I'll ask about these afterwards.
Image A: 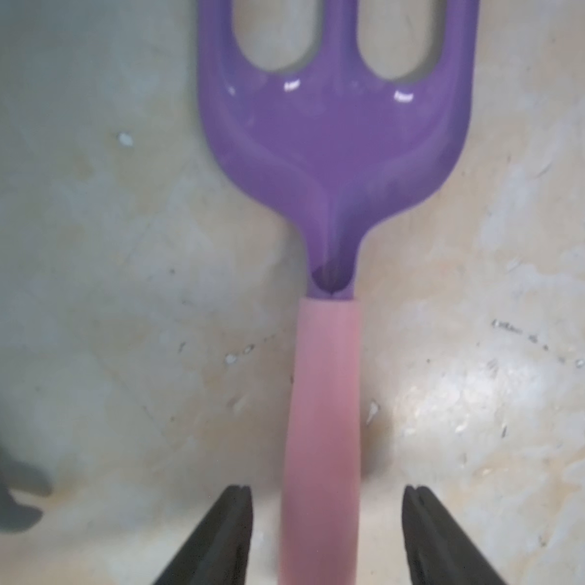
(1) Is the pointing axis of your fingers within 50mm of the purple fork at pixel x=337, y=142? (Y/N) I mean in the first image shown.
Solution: N
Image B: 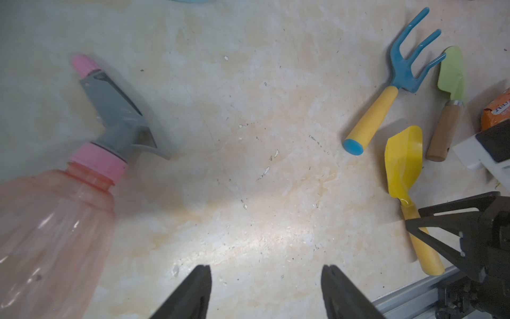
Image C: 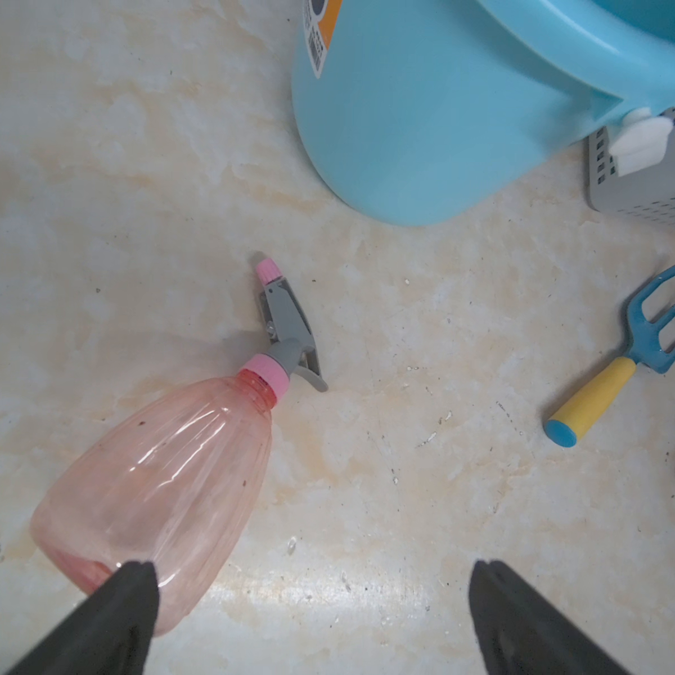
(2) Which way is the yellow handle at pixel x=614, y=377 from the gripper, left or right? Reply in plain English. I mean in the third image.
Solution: Confirmed: right.
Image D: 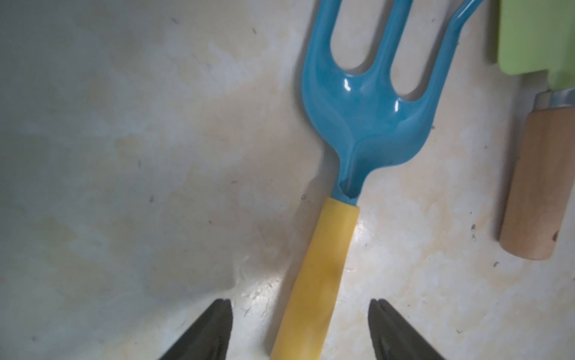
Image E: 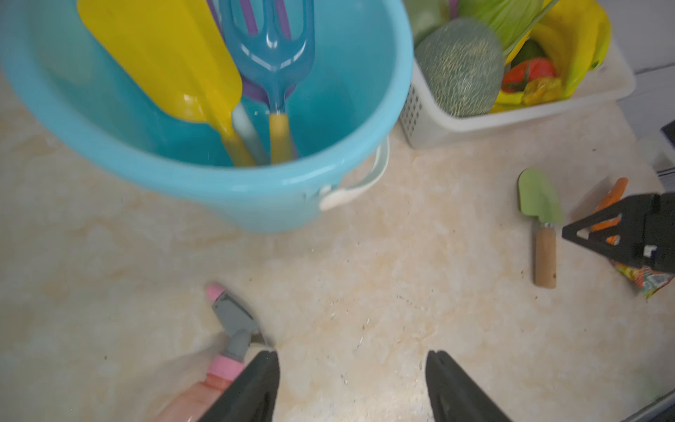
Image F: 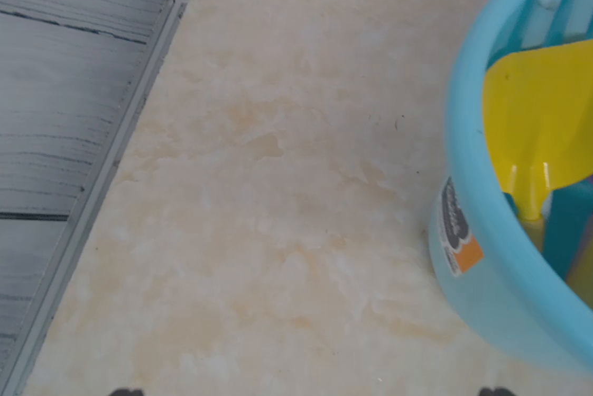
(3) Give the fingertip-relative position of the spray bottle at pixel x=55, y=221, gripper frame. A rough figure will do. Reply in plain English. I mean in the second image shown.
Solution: Shift 125mm to the left, 11mm up and 21mm forward.
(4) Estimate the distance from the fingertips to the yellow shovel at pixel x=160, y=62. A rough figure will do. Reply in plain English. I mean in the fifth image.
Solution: About 204mm from the yellow shovel at pixel x=160, y=62.
